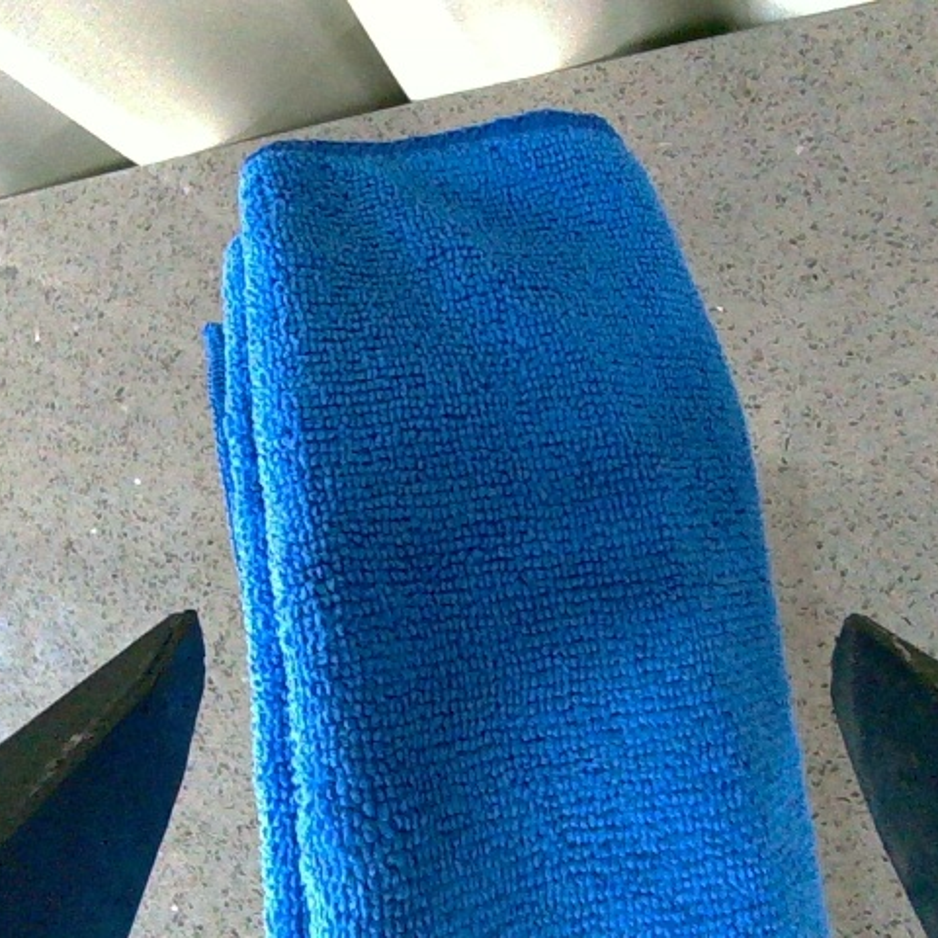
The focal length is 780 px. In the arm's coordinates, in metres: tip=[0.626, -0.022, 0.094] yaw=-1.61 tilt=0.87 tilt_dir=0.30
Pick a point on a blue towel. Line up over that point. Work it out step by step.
Blue towel: at (526, 727)
Spot straight below the gripper: (540, 655)
Error right in the image ≈ -0.003 m
Error up in the image ≈ -0.010 m
Image right, in the arm's axes = (cos(yaw), sin(yaw)) = (cos(-1.61), sin(-1.61)) = (-0.039, -0.999)
Image up, in the arm's axes = (-sin(yaw), cos(yaw)) = (0.999, -0.039)
Move = error right × image right + error up × image up = -0.003 × (-0.039, -0.999) + (-0.010) × (0.999, -0.039) = (-0.010, 0.003) m
Goal = tip + move = (0.626, -0.022) + (-0.010, 0.003) = (0.616, -0.019) m
Distance to move = √((-0.010)² + 0.003²) = 0.010 m
Lined up before moving (within 0.02 m)? 0.010 < 0.02, so yes
